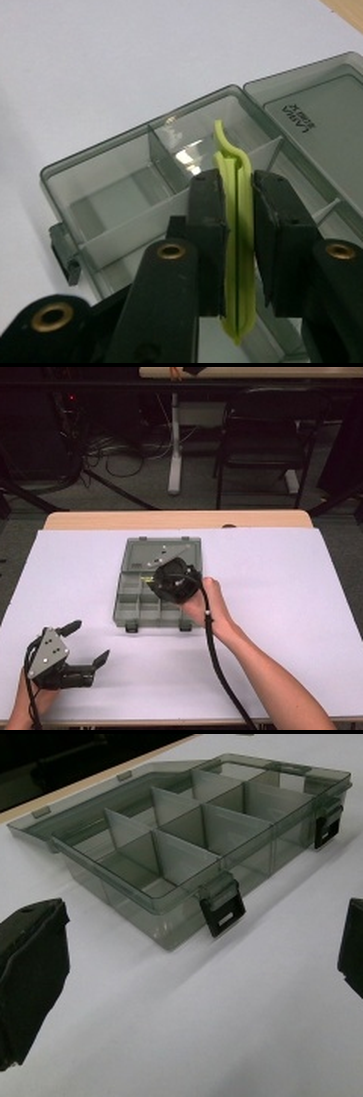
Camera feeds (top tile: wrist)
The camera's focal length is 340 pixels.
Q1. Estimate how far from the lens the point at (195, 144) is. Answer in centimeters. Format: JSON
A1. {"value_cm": 24.1}

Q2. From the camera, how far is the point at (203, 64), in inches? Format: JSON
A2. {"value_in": 11.1}

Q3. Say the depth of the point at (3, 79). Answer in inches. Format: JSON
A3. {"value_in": 10.6}

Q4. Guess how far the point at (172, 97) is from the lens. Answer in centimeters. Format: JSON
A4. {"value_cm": 26.4}

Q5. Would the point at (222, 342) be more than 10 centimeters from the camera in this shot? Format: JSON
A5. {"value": true}

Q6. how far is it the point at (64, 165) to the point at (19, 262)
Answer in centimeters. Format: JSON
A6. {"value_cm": 6.3}

